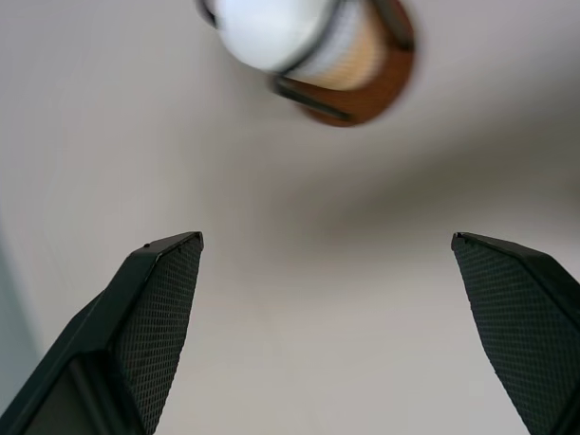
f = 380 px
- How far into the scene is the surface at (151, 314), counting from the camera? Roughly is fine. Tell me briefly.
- The range from the camera to the surface at (151, 314) is 7 centimetres.
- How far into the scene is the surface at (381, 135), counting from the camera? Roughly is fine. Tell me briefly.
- The range from the camera to the surface at (381, 135) is 28 centimetres.
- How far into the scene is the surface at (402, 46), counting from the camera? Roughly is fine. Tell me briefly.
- The range from the camera to the surface at (402, 46) is 27 centimetres.
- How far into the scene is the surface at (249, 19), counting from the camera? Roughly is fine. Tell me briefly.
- The range from the camera to the surface at (249, 19) is 19 centimetres.
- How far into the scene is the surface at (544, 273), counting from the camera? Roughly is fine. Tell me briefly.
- The range from the camera to the surface at (544, 273) is 7 centimetres.
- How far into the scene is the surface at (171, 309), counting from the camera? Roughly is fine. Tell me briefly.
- The range from the camera to the surface at (171, 309) is 8 centimetres.
